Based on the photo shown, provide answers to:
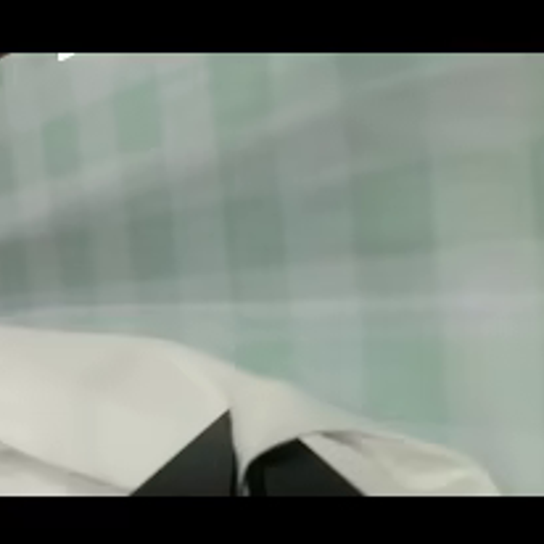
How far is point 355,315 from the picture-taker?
297 mm

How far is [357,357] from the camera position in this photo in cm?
29.8

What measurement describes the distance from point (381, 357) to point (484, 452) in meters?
0.061

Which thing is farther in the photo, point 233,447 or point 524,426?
point 524,426

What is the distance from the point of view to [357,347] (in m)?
0.297

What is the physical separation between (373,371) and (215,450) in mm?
153

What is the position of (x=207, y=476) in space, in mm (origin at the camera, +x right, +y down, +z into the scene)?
(-15, 47, 137)

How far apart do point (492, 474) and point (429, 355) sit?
57 millimetres

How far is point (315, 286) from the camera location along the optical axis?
0.308 metres

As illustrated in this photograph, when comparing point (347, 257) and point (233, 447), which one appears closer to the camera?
point (233, 447)

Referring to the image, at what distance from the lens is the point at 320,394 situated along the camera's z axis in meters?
0.312

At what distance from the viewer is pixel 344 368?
0.991ft

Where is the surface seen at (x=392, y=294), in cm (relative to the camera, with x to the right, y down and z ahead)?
(5.6, 1.1, 28.4)

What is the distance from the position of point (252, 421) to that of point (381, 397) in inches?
4.90

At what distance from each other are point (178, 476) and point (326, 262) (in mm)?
181

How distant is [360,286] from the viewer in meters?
0.293

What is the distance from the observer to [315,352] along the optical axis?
31.1cm

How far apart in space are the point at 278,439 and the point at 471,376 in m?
0.133

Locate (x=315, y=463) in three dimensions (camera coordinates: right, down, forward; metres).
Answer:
(0.011, 0.047, 0.147)

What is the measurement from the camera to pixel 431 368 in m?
0.276
